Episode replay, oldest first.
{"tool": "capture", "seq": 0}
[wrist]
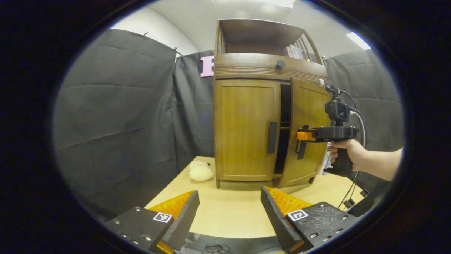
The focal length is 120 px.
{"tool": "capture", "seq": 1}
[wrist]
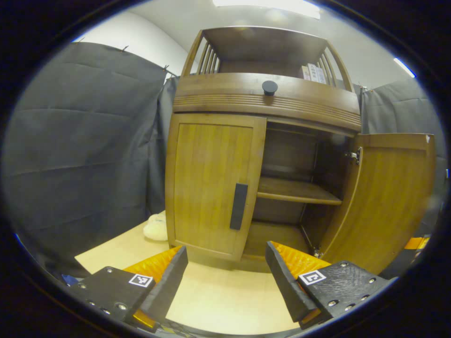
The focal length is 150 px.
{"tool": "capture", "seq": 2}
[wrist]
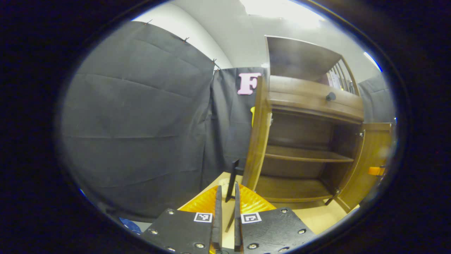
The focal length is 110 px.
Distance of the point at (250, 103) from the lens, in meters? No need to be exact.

~1.27 m.

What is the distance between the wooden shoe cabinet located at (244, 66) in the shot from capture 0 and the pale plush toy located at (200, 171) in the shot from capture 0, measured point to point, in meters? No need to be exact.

~0.69 m.

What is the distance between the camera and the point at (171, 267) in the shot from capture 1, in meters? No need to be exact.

~0.10 m.

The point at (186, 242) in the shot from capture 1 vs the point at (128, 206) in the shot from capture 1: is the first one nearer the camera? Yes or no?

Yes.

